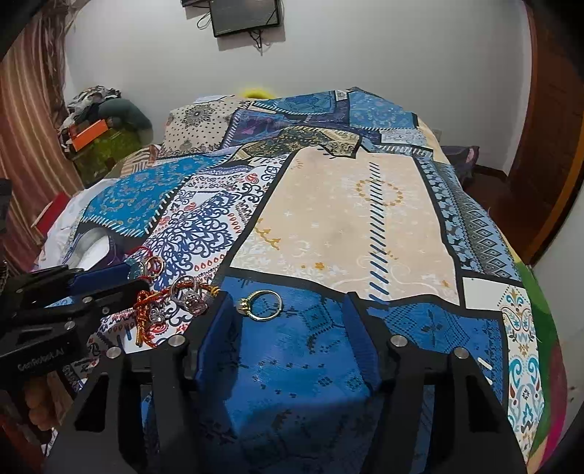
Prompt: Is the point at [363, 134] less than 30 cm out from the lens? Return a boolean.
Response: false

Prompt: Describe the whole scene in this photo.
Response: A patchwork-patterned cloth in blue, cream, black and white covers a large flat surface in a room with pale grey walls. A few small items, including rings and a beaded orange-red strand, lie on it near the black gripper. Brown curtains hang on the left, and there is dark wood on the right.

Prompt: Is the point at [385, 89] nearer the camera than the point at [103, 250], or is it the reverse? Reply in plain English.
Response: The point at [103, 250] is nearer.

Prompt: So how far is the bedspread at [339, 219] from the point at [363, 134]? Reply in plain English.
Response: Approximately 38.4 cm.

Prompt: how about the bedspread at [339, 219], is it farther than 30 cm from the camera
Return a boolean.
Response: false

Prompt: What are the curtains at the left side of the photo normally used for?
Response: Covering a window

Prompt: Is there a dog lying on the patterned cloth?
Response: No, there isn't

